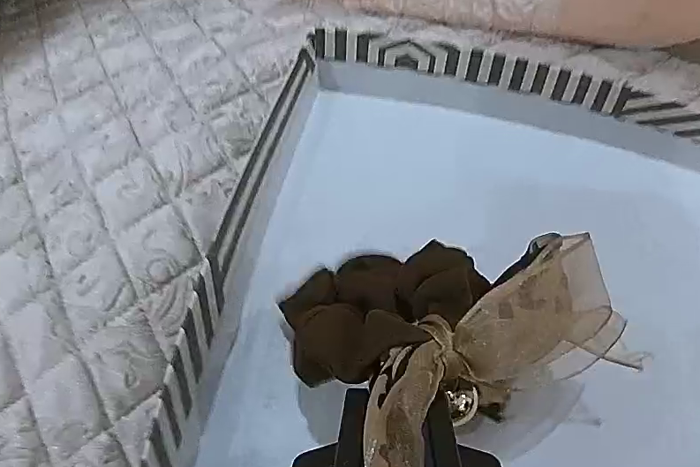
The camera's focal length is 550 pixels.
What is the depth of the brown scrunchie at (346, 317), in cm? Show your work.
Real size ≈ 5.9 cm
Edges: (292, 357), (462, 249)
Size in pixels = sqrt((462 - 292)^2 + (357 - 249)^2) = 201 px
Depth = focal length * real size / size in pixels = 550 * 5.9 / 201 = 16.1 cm
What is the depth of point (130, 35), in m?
0.287
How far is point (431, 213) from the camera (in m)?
0.220
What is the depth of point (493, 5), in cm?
28.4
